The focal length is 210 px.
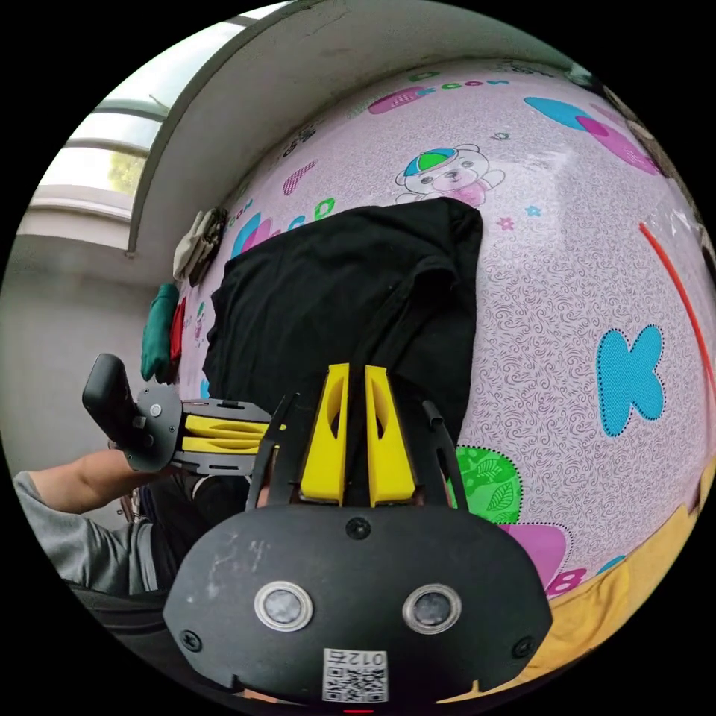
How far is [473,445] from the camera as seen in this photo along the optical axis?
0.501 feet

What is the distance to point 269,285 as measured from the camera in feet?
1.075

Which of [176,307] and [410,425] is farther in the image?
[176,307]

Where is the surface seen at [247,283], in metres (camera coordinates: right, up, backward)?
(-0.229, 0.167, -0.377)

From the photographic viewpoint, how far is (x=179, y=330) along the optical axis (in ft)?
2.473

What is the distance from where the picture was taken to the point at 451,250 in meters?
0.168

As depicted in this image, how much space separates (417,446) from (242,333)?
0.394 m

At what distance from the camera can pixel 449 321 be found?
17.0 cm

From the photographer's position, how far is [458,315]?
0.546 ft

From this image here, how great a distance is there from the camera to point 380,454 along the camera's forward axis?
69mm

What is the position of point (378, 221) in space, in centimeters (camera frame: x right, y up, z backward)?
(2.2, 16.7, -20.9)

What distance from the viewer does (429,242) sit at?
0.175 meters

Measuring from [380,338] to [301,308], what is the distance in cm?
13.0

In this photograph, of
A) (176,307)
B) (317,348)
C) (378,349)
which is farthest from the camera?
(176,307)

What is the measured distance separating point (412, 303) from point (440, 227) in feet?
0.274

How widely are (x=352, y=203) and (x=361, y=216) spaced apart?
59 millimetres

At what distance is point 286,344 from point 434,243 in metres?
0.221

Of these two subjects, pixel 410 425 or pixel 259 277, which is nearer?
pixel 410 425

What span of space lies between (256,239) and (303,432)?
51.3 cm

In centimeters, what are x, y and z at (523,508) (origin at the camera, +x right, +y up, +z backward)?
(14.0, -12.2, -11.9)

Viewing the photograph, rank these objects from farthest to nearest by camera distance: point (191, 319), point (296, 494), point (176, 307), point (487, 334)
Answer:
1. point (176, 307)
2. point (191, 319)
3. point (487, 334)
4. point (296, 494)

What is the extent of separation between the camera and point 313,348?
0.251m

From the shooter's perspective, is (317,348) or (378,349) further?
(317,348)
